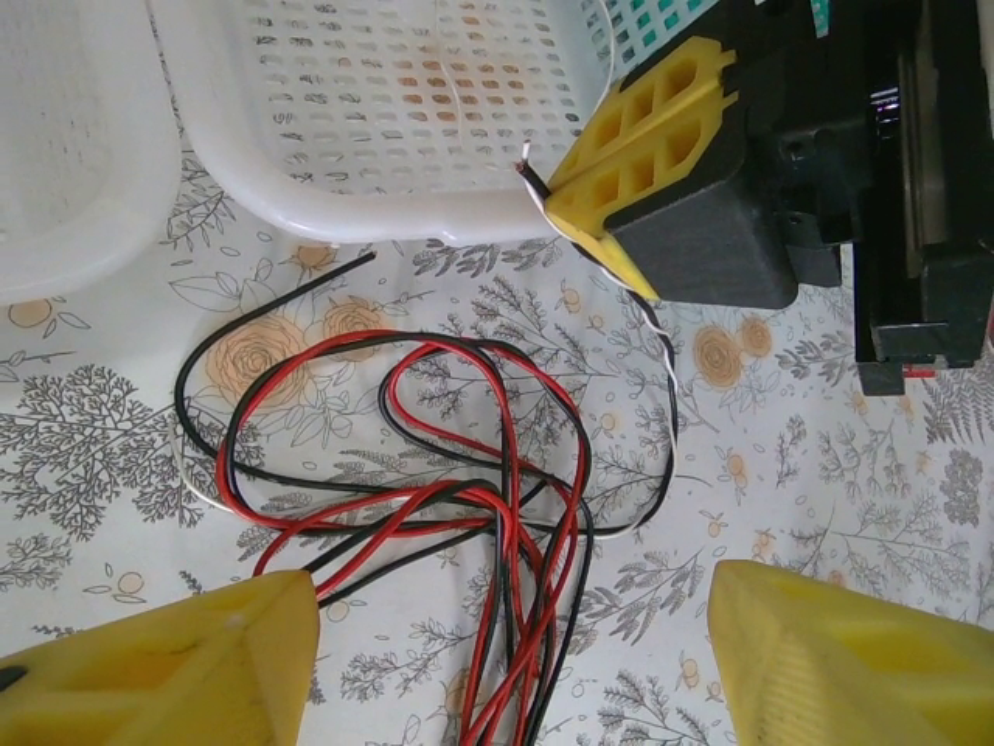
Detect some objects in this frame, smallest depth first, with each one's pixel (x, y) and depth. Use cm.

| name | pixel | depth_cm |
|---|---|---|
| white plastic basket | [89, 140] | 15.6 |
| white plastic basket | [334, 120] | 27.6 |
| red and black wire | [542, 530] | 28.3 |

